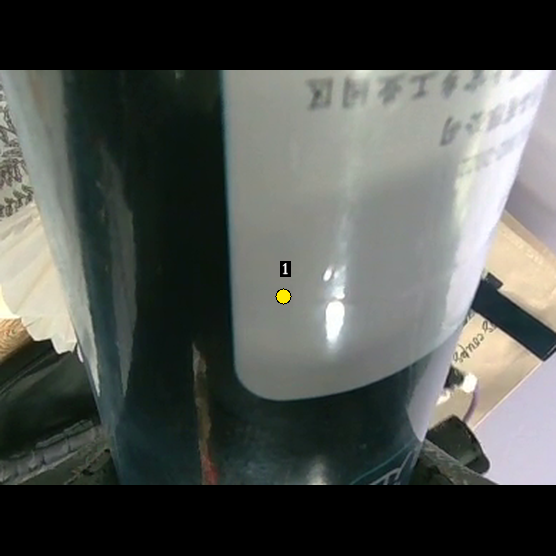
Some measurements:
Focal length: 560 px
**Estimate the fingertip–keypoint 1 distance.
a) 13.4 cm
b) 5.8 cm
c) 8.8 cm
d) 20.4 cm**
c

